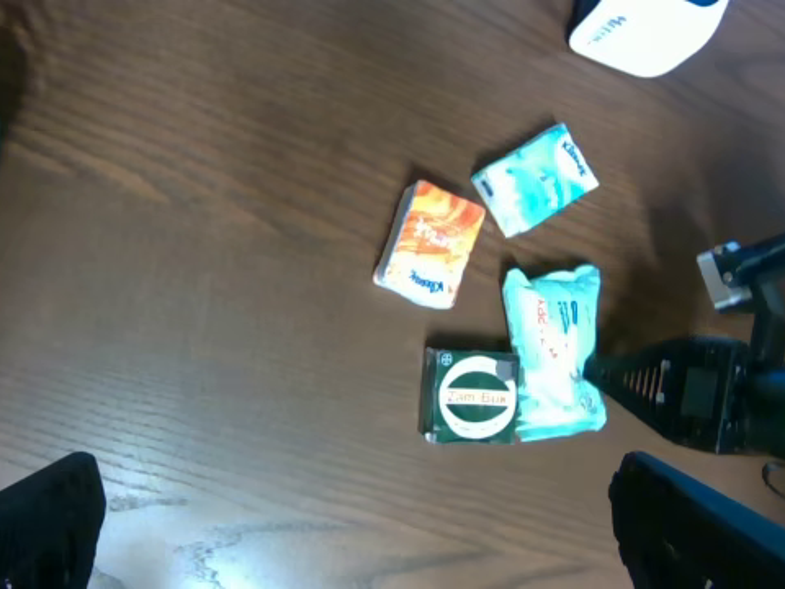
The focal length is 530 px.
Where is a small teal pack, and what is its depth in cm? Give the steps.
Location: (538, 179)
Edges: (489, 209), (581, 153)
Size in pixels = √((581 − 489)² + (209 − 153)²) = 108 px
Actual size ≈ 7.7 cm
Distance from the camera = focal length × actual size / size in pixels = 530 × 7.7 / 108 = 37.8 cm
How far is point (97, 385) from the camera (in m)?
0.330
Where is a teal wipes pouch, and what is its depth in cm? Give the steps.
Location: (550, 301)
Edges: (550, 274), (561, 436)
Size in pixels = √((561 − 550)² + (436 − 274)²) = 162 px
Actual size ≈ 11.5 cm
Distance from the camera = focal length × actual size / size in pixels = 530 × 11.5 / 162 = 37.6 cm
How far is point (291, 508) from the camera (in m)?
0.354
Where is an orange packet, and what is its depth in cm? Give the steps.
Location: (419, 272)
Edges: (410, 297), (449, 193)
Size in pixels = √((449 − 410)² + (297 − 193)²) = 111 px
Actual size ≈ 7.4 cm
Distance from the camera = focal length × actual size / size in pixels = 530 × 7.4 / 111 = 35.3 cm
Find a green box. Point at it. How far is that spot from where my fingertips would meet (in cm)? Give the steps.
Where the fingertips would meet: pixel (347, 483), depth ≈ 9.5 cm
Green box: pixel (470, 398), depth ≈ 35.8 cm
Ahead = object depth − fingertip depth = 35.8 − 9.5 = 26.3 cm
Right of the fingertips ≈ 8.0 cm
Down from the fingertips ≈ 3.5 cm
Total distance = √(ahead² + right² + down²) = √(26.3² + 8.0² + 3.5²) = 27.7 cm
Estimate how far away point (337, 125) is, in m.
0.367
